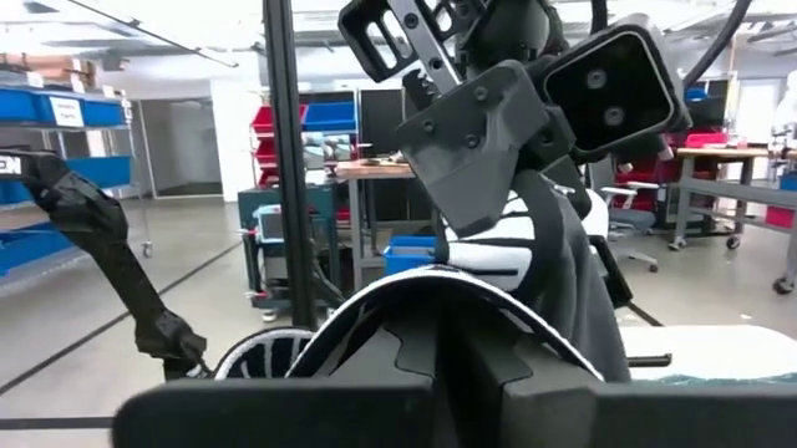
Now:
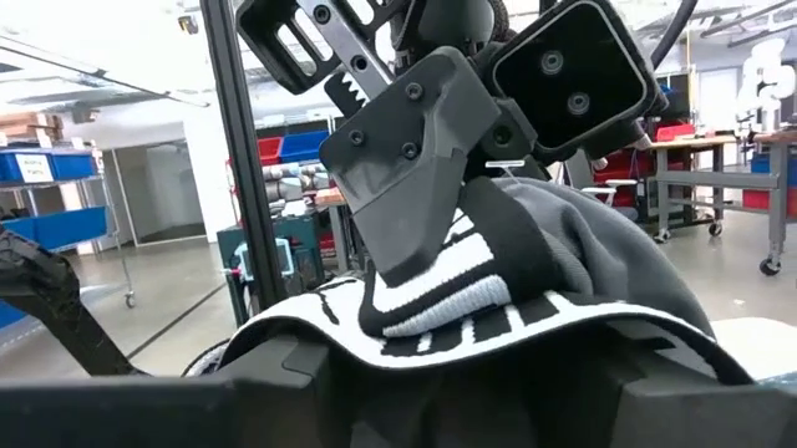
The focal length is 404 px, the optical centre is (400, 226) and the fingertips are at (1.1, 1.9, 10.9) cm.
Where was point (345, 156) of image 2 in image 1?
[416, 139]
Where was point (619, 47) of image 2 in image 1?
[655, 74]
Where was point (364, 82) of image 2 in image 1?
[436, 80]
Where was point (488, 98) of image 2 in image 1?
[540, 105]
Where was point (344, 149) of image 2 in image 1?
[416, 134]
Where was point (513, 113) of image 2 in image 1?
[558, 119]
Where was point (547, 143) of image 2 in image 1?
[582, 146]
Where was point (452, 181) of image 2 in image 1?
[508, 169]
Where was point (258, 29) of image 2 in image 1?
[355, 26]
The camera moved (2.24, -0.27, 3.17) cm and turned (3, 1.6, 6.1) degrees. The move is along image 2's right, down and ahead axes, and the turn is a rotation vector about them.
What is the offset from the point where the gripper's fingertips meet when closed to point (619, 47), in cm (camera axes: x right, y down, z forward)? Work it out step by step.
In image 1: (655, 74)
Lens distortion: small
Without the rotation = (655, 74) rotated by (-3, -1.6, -6.1) degrees = (619, 75)
Parallax in y = 75 − 47 = 28 px
Pixels from centre = 75 − 226 = -151 px
Depth = (focal length × move down − pixels from centre × move ahead) / parallax = (404 × (-0.27) − (-151) × 3.17) / 28 = (-109.08 − (-478.67)) / 28 = 369.59 / 28 = 13.2 cm
Right of the camera ≈ 7.3 cm
Down from the camera ≈ -5.9 cm
Offset = (right, down, depth) − fingertips = (7.3, -5.9, 13.2) − (1.1, 1.9, 10.9) = (6.2, -7.8, 2.3) cm
If I closed now, would that point be between the fingertips? no
